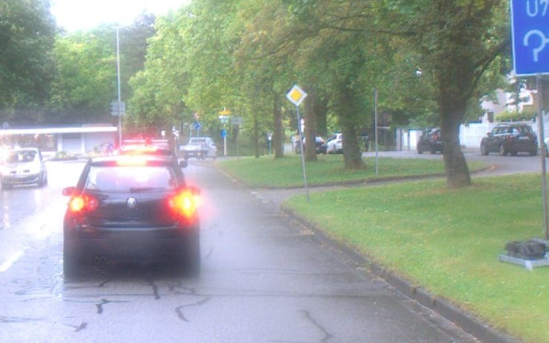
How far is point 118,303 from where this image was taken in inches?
458

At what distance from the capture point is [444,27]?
2735cm

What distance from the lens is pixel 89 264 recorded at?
13.9m

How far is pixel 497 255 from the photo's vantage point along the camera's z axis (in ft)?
46.1

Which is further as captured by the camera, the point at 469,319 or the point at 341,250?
the point at 341,250

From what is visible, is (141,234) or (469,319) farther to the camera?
(141,234)

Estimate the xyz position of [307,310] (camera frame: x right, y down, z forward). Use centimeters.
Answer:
(32, 131, 1131)

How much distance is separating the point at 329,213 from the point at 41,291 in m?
12.4

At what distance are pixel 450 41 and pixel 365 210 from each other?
683 cm

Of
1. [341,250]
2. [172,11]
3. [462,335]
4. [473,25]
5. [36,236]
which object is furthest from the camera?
[172,11]

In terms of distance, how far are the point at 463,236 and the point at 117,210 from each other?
577cm

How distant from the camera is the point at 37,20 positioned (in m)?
46.6

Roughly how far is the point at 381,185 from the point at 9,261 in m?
18.8

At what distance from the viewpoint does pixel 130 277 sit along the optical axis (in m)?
13.9

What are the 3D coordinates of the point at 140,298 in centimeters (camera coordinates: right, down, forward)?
(-142, 128, 1195)

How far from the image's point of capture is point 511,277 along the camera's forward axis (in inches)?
473

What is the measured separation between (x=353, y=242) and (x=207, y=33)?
38.2 meters

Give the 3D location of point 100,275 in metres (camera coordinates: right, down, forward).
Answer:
(-2.18, 1.25, 14.13)

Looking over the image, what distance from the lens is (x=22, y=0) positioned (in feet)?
150

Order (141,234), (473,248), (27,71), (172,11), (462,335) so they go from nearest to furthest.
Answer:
(462,335), (141,234), (473,248), (27,71), (172,11)

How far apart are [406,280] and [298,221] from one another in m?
11.4

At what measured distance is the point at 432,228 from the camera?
1885 cm

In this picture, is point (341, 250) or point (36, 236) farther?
point (36, 236)
